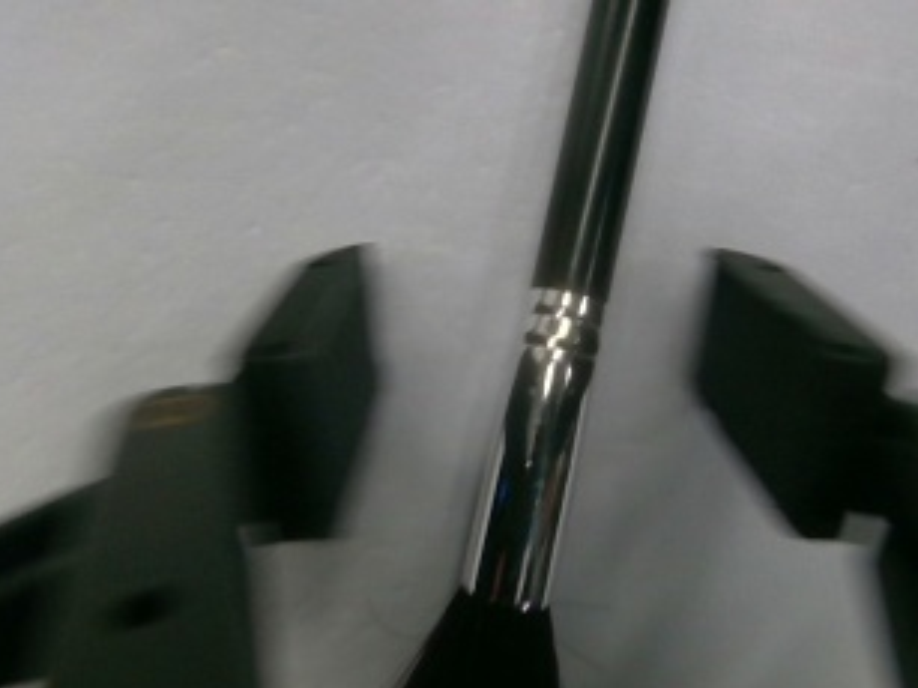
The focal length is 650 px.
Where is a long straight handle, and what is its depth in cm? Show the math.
Pixel: (587, 231)
Opposite edges: (566, 137), (636, 152)
Size in pixels = √((636 − 566)² + (152 − 137)²) = 72 px
True size ≈ 1.1 cm
Depth = focal length × true size ÷ size in pixels = 650 × 1.1 ÷ 72 = 9.9 cm
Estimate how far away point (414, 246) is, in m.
0.103
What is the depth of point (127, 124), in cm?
10.1
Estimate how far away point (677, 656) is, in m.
0.105
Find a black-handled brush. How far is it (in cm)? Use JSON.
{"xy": [485, 668], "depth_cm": 8.5}
